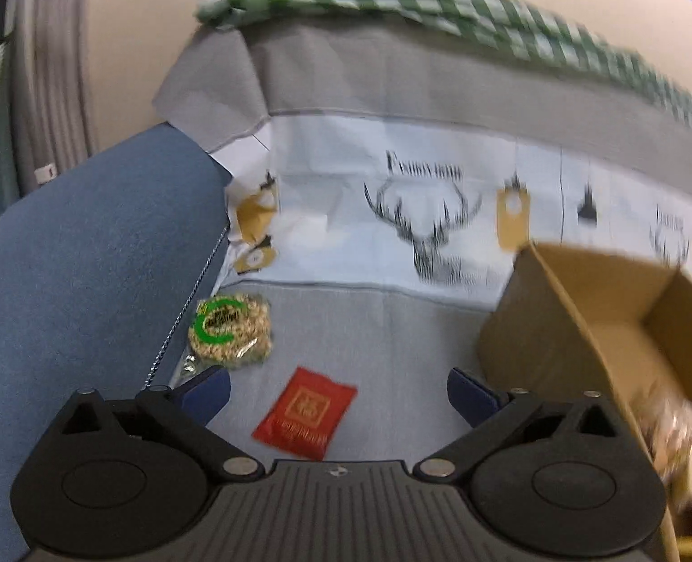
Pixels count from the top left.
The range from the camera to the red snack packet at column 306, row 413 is 24 cm.
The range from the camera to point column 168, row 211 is 26 cm.
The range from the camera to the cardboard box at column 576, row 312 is 18 cm.
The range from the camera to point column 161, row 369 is 24 cm.
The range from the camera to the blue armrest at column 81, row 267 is 16 cm.
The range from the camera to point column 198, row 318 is 29 cm.
